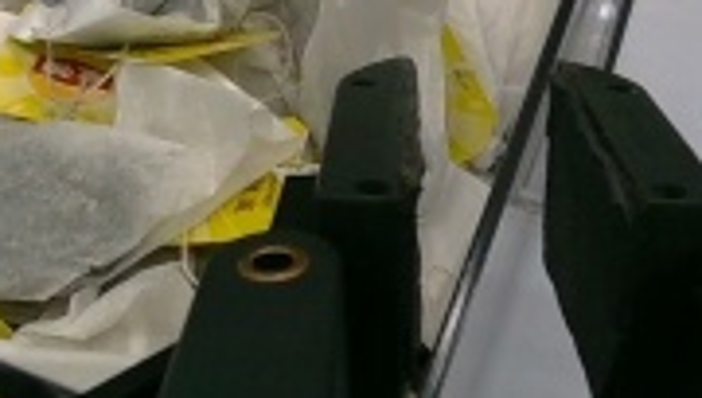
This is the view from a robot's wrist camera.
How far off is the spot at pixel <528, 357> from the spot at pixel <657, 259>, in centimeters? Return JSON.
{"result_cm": 12.0}

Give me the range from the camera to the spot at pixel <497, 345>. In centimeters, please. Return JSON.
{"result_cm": 19.0}

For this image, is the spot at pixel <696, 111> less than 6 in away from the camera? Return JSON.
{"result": false}

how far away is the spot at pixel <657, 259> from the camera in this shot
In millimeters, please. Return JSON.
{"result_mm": 73}

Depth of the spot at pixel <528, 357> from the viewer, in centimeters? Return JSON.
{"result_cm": 18.9}

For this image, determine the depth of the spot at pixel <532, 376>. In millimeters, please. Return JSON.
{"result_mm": 186}

